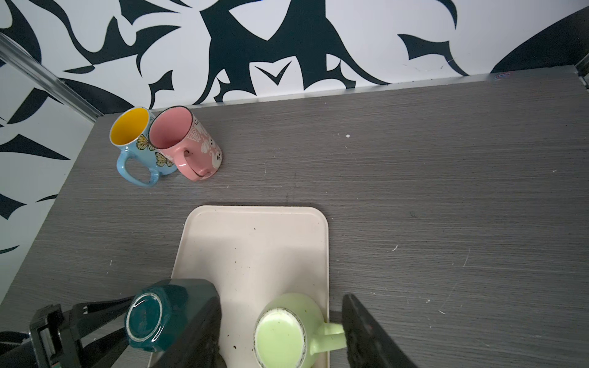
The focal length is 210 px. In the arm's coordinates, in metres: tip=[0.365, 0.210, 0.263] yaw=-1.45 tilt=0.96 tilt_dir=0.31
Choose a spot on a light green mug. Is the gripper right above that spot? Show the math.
Light green mug: pixel (293, 334)
Spot straight below the gripper: (322, 299)
Error right in the picture ≈ -0.024 m
Error up in the picture ≈ -0.028 m
Picture right, in the arm's axes = (cos(yaw), sin(yaw)) = (cos(-1.45), sin(-1.45)) = (0.121, -0.993)
Picture up, in the arm's axes = (-sin(yaw), cos(yaw)) = (0.993, 0.121)
Move = error right * picture right + error up * picture up = -0.024 * (0.121, -0.993) + (-0.028) * (0.993, 0.121) = (-0.031, 0.020) m
Goal = tip + move = (0.365, 0.210) + (-0.031, 0.020) = (0.334, 0.230) m
Distance to move = sqrt((-0.031)^2 + 0.020^2) = 0.037 m
Lined up (within 0.02 m)? 0.037 >= 0.02, so no
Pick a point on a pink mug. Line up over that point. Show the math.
Pink mug: pixel (187, 146)
Spot straight below the gripper: (322, 299)
Error right in the picture ≈ -0.196 m
Error up in the picture ≈ 0.218 m
Picture right, in the arm's axes = (cos(yaw), sin(yaw)) = (cos(-1.45), sin(-1.45)) = (0.121, -0.993)
Picture up, in the arm's axes = (-sin(yaw), cos(yaw)) = (0.993, 0.121)
Move = error right * picture right + error up * picture up = -0.196 * (0.121, -0.993) + 0.218 * (0.993, 0.121) = (0.193, 0.221) m
Goal = tip + move = (0.365, 0.210) + (0.193, 0.221) = (0.558, 0.431) m
Distance to move = sqrt(0.193^2 + 0.221^2) = 0.293 m
Lined up before the move (within 0.02 m)? 0.293 >= 0.02, so no
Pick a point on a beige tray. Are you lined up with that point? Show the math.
Beige tray: pixel (258, 251)
Spot straight below the gripper: (322, 299)
Error right in the picture ≈ -0.101 m
Error up in the picture ≈ 0.071 m
Picture right, in the arm's axes = (cos(yaw), sin(yaw)) = (cos(-1.45), sin(-1.45)) = (0.121, -0.993)
Picture up, in the arm's axes = (-sin(yaw), cos(yaw)) = (0.993, 0.121)
Move = error right * picture right + error up * picture up = -0.101 * (0.121, -0.993) + 0.071 * (0.993, 0.121) = (0.058, 0.109) m
Goal = tip + move = (0.365, 0.210) + (0.058, 0.109) = (0.423, 0.319) m
Distance to move = sqrt(0.058^2 + 0.109^2) = 0.123 m
Lined up (within 0.02 m)? 0.123 >= 0.02, so no
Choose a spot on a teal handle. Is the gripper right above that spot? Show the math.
Teal handle: pixel (125, 155)
Spot straight below the gripper: (322, 299)
Error right in the picture ≈ -0.323 m
Error up in the picture ≈ 0.221 m
Picture right, in the arm's axes = (cos(yaw), sin(yaw)) = (cos(-1.45), sin(-1.45)) = (0.121, -0.993)
Picture up, in the arm's axes = (-sin(yaw), cos(yaw)) = (0.993, 0.121)
Move = error right * picture right + error up * picture up = -0.323 * (0.121, -0.993) + 0.221 * (0.993, 0.121) = (0.180, 0.347) m
Goal = tip + move = (0.365, 0.210) + (0.180, 0.347) = (0.545, 0.557) m
Distance to move = sqrt(0.180^2 + 0.347^2) = 0.391 m
Lined up (within 0.02 m)? 0.391 >= 0.02, so no
